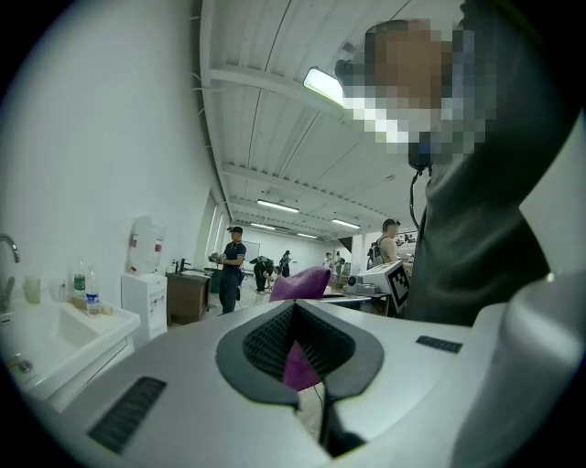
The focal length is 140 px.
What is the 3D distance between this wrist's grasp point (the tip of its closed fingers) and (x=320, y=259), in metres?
5.40

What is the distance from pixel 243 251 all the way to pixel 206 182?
1.59 m

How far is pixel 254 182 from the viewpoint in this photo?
10.866ft

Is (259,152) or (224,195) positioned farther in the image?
(224,195)

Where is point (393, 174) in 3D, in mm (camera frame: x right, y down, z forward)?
(1915, -1174, 2232)

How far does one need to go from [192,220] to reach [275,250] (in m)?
3.26

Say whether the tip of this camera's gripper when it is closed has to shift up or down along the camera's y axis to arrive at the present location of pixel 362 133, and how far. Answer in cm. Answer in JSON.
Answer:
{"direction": "up", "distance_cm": 140.4}

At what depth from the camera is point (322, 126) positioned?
162.7cm

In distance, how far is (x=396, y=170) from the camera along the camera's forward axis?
2.11m

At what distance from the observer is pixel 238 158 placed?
8.211 feet

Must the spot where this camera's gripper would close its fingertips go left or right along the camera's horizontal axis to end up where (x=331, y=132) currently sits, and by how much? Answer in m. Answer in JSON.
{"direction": "right", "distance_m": 0.529}

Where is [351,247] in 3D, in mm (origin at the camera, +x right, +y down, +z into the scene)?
(2153, 507, 5054)

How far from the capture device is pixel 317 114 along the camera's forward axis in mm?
1457

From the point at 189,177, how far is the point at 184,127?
71.7cm

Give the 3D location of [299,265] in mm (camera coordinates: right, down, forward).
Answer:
(186, 1199, 5143)

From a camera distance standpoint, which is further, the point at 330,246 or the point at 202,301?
the point at 330,246

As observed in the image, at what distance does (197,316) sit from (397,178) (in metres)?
4.12

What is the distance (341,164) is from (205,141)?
2394 millimetres

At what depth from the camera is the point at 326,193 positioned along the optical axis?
11.326ft

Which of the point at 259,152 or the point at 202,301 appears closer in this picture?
the point at 202,301

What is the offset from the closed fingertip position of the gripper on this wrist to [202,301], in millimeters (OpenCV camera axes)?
(-1317, 904, 1524)

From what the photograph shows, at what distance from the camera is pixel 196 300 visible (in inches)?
56.17

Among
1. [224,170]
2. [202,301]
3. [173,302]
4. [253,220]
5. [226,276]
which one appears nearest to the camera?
[173,302]

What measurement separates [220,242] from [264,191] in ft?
8.30

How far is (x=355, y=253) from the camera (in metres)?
4.94

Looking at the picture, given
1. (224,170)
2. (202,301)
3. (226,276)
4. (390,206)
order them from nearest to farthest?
(202,301) → (226,276) → (224,170) → (390,206)

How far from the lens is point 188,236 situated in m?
1.95
